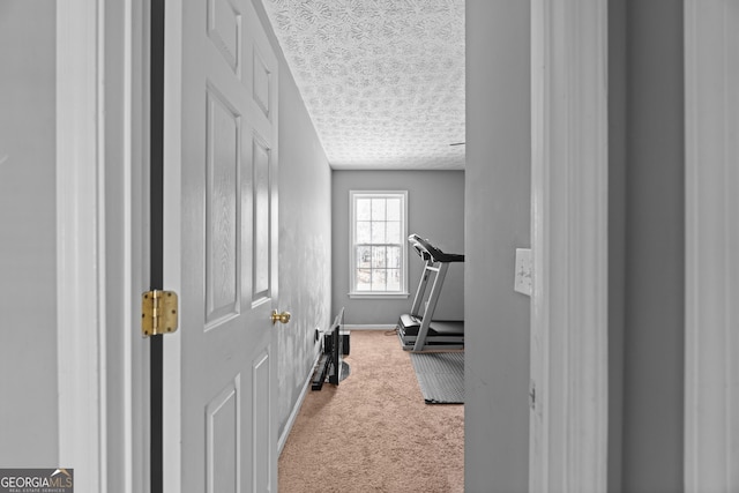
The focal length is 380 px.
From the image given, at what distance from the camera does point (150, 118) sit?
0.85 meters

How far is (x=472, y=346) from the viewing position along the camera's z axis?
4.70 ft

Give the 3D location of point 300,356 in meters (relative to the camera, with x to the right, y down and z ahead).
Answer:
(-0.57, 0.91, 3.17)

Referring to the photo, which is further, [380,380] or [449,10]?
[380,380]

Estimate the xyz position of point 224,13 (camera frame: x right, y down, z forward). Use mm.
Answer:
(-403, -649, 1066)

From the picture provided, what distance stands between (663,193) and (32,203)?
108 cm

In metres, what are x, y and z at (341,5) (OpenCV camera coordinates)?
(-0.16, -1.33, 2.12)

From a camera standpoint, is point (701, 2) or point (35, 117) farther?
point (35, 117)

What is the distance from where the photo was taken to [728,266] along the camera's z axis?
1.76 feet

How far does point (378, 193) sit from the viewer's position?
6375 mm

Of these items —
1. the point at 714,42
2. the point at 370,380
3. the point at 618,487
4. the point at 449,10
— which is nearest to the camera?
the point at 714,42

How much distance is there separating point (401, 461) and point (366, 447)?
253 millimetres

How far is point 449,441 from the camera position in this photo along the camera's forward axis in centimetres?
245

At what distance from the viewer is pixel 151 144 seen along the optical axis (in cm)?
91

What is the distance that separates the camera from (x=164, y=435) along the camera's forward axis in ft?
2.70

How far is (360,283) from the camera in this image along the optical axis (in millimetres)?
6406

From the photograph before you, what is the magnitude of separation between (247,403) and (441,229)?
5.47 m

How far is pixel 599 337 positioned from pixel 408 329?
4469mm

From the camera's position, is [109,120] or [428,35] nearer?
[109,120]

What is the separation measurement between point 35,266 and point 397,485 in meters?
1.90

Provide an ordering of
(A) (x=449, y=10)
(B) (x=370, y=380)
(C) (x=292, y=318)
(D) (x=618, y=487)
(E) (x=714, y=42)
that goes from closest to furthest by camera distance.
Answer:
1. (E) (x=714, y=42)
2. (D) (x=618, y=487)
3. (A) (x=449, y=10)
4. (C) (x=292, y=318)
5. (B) (x=370, y=380)

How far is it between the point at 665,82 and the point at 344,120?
3.66m

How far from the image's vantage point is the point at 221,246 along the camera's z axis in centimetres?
105
